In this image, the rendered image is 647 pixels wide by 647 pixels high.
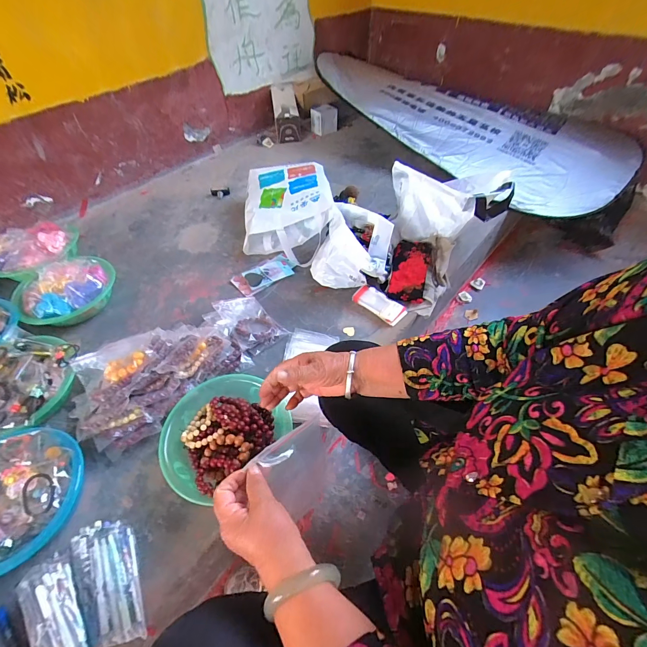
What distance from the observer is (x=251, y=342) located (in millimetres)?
780

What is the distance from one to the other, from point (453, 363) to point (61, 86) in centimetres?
167.2

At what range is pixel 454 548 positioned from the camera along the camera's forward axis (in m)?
0.244

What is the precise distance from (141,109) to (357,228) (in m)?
0.954

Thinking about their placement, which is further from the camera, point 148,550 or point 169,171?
point 169,171

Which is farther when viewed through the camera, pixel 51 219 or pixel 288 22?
pixel 288 22

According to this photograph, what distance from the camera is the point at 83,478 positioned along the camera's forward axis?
0.598 meters

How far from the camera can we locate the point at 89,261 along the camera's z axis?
906 millimetres

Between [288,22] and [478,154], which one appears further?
[288,22]

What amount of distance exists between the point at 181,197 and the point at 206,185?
12.7cm

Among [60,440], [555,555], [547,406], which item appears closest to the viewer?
[555,555]

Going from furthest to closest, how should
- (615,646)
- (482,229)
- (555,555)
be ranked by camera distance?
(482,229) → (555,555) → (615,646)

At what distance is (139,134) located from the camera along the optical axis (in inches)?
49.43

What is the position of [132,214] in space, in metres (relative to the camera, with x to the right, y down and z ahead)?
(-0.694, -0.396, 1.201)

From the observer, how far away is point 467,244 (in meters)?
1.042

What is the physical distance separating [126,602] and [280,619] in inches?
14.24

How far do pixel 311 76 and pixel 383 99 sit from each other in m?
0.376

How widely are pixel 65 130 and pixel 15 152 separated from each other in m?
0.163

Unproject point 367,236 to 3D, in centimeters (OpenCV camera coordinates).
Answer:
(12.5, -24.6, 93.3)

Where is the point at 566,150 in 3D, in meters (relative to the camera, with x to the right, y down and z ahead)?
(0.960, -0.680, 1.302)

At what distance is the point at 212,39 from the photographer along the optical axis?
1340 mm

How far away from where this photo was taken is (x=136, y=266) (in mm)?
1016

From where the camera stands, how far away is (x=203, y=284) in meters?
0.968
